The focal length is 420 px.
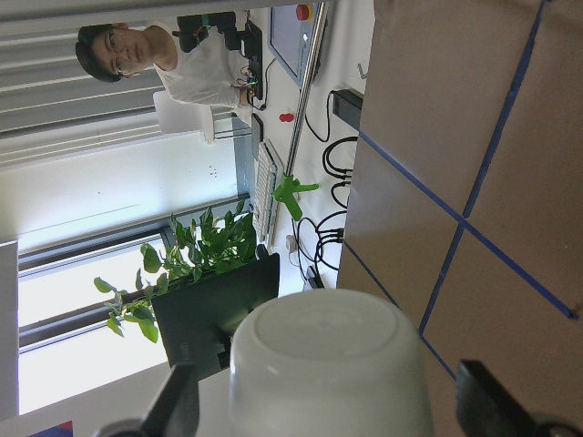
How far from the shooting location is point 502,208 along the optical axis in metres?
0.47

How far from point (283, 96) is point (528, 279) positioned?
2.570 ft

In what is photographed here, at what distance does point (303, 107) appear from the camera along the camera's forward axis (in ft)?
2.85

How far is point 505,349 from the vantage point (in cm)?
51.8

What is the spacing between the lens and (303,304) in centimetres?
13.8

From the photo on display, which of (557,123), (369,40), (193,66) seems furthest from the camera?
(193,66)

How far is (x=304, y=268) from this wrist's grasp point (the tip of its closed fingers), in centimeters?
110.1

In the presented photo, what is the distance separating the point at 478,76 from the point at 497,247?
0.19 m

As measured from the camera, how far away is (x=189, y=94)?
1.52 meters

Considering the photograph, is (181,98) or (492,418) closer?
(492,418)

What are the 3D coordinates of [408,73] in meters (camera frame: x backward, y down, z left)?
(-0.541, -0.186, -0.147)

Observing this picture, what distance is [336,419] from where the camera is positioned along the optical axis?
10.9 centimetres

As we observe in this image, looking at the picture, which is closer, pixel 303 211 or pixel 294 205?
pixel 294 205

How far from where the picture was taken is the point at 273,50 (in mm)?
1011

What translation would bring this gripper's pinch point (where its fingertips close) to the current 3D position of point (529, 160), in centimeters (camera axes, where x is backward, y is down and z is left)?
(-25.8, -11.5, -22.2)

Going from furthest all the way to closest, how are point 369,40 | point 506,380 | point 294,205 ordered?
point 294,205 > point 369,40 > point 506,380

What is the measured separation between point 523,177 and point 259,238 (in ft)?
3.88

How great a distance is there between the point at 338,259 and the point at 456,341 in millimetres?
398

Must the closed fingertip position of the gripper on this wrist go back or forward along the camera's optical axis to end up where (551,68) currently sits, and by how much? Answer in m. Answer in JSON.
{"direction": "forward", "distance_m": 0.214}

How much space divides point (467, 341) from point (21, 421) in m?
2.68

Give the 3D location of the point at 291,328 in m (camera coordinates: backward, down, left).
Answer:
(-0.125, 0.032, 0.000)

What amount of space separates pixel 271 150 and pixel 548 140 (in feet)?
3.01

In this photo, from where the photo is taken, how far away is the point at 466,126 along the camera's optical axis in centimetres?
47.9

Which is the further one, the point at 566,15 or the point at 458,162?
the point at 458,162

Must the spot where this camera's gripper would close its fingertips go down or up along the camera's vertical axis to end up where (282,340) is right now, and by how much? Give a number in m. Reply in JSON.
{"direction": "up", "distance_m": 0.023}

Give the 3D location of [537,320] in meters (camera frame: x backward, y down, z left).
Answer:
(-0.461, 0.112, -0.267)

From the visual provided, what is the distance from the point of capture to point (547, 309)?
0.45 meters
